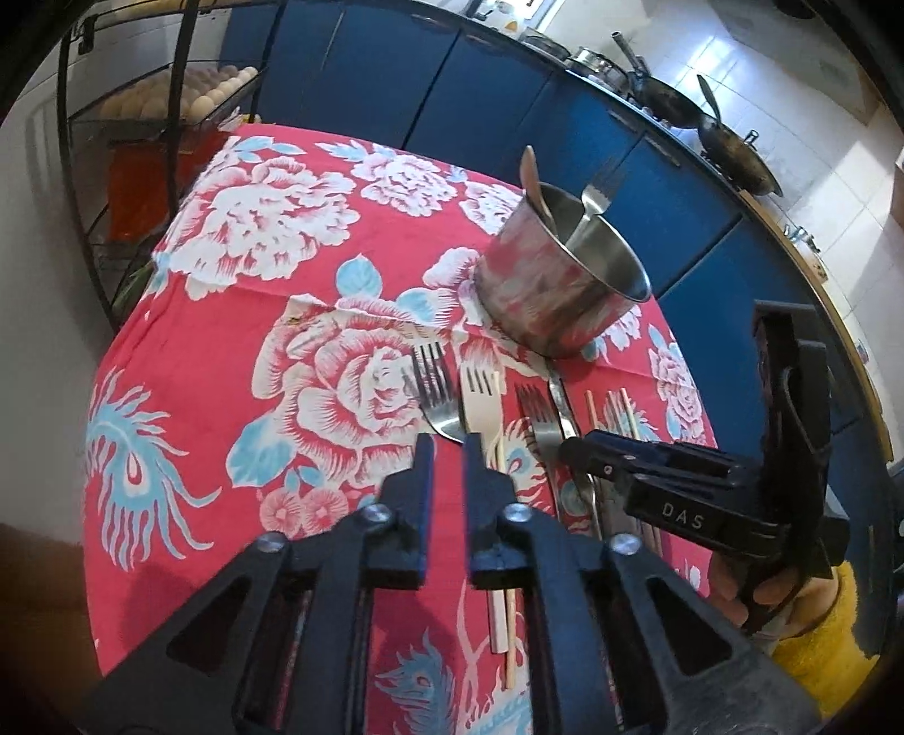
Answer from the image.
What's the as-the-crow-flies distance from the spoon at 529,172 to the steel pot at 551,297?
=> 8.2 cm.
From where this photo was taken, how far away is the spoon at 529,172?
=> 19.2 cm.
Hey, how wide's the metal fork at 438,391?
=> 2.3 cm.
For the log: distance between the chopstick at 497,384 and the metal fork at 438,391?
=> 4.4 cm.
